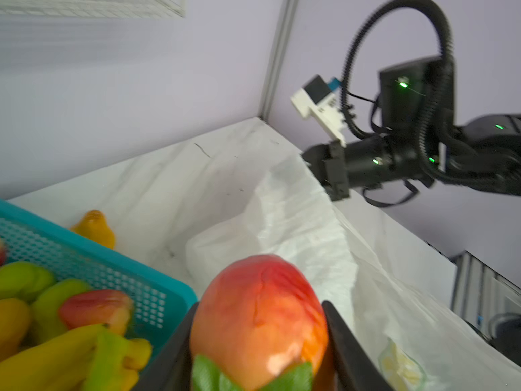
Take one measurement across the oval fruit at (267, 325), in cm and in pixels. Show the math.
Real size ≈ 4.0 cm
Edges: (206, 289), (322, 359)
Size in the image = √((322 - 206)² + (359 - 289)²) = 135 px
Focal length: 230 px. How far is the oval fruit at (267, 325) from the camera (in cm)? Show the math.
Depth = focal length · real size / size in the image = 230 · 4.0 / 135 = 6.8 cm
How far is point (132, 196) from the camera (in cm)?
47.0
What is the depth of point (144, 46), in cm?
44.9
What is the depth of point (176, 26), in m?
0.470
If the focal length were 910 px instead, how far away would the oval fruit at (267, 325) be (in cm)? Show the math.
Depth = focal length · real size / size in the image = 910 · 4.0 / 135 = 27.0 cm
